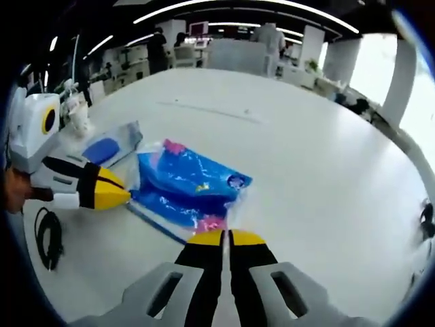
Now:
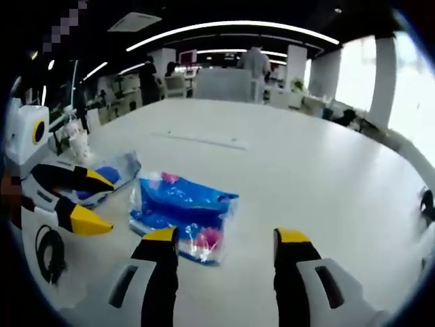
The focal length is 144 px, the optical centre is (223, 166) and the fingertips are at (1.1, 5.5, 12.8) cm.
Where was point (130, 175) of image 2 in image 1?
[130, 147]
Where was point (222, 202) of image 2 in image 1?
[232, 187]
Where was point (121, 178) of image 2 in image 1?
[121, 150]
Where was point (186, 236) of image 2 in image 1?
[188, 223]
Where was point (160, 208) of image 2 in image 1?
[160, 189]
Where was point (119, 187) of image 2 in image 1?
[118, 159]
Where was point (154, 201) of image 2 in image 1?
[152, 182]
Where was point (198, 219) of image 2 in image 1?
[202, 204]
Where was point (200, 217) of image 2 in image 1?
[205, 202]
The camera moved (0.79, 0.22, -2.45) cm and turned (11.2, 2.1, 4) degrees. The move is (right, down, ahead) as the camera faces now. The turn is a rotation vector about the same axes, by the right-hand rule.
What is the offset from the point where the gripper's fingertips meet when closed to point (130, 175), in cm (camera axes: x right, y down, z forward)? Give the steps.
Same point in image 1: (130, 147)
Lens distortion: too large to triangulate
Depth ≈ 22.6 cm
Right of the camera ≈ -17.3 cm
Down from the camera ≈ 1.8 cm
From the fingertips = (right, down, depth) − fingertips = (-17.3, 1.8, 22.6) − (1.1, 5.5, 12.8) = (-18.4, -3.7, 9.8) cm
Between the fingers? no
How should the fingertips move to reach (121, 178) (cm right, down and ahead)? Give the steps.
Same point in image 1: (121, 150)
Lens distortion: too large to triangulate
Depth ≈ 21.9 cm
Right of the camera ≈ -19.1 cm
Down from the camera ≈ 2.3 cm
From the fingertips = (right, down, depth) − fingertips = (-19.1, 2.3, 21.9) − (1.1, 5.5, 12.8) = (-20.2, -3.2, 9.1) cm
Between the fingers? no
